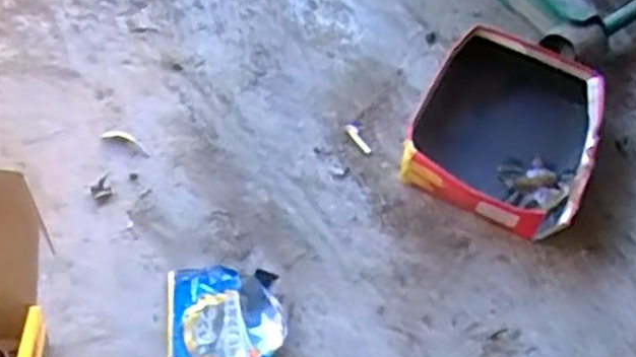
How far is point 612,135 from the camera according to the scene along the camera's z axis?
87.0 cm

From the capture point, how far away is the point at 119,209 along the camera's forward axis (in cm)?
74.9

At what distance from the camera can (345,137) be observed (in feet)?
2.71

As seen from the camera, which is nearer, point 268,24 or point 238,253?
point 238,253

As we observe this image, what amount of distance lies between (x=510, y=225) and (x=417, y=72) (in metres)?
0.22

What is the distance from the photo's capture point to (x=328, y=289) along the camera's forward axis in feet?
2.38

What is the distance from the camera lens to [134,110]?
0.82 metres

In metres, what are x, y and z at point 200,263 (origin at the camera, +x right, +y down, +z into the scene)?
(-0.105, 0.076, 0.721)

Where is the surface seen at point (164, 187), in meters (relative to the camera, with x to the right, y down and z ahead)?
(-0.146, 0.008, 0.766)

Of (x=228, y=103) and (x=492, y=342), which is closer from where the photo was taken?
(x=492, y=342)

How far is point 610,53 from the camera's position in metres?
0.93

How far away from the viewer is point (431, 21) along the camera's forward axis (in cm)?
92.6

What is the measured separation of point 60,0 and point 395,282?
1.548ft

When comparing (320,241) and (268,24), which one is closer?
(320,241)

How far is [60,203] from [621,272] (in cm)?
52.8

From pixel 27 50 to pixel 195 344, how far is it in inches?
14.86

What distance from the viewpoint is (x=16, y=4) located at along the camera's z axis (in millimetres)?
868

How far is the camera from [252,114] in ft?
2.74

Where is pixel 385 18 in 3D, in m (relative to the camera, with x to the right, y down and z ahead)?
(0.076, -0.179, 0.920)

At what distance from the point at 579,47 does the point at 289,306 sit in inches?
16.85

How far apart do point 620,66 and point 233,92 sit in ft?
1.42

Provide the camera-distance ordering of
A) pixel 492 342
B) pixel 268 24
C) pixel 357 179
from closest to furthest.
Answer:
pixel 492 342 < pixel 357 179 < pixel 268 24

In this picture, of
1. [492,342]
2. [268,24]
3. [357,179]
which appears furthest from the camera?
[268,24]
